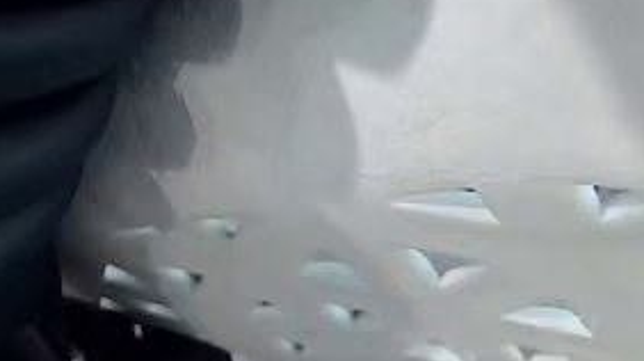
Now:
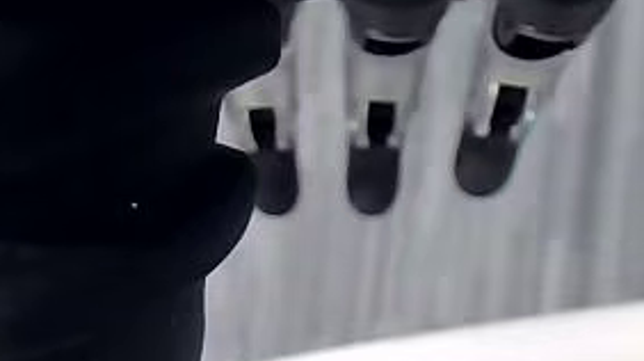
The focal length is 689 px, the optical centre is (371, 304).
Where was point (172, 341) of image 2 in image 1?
on the gripper
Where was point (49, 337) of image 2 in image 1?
on the gripper
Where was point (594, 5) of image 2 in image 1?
on the gripper
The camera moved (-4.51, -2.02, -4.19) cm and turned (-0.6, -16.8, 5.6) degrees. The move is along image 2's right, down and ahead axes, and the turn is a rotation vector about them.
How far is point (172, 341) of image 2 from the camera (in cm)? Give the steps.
Same point in image 1: it moves with the camera, so can't triangulate
Estimated depth ~ 6.1 cm
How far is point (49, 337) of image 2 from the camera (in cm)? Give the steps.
Same point in image 1: it moves with the camera, so can't triangulate
Estimated depth ~ 5.6 cm
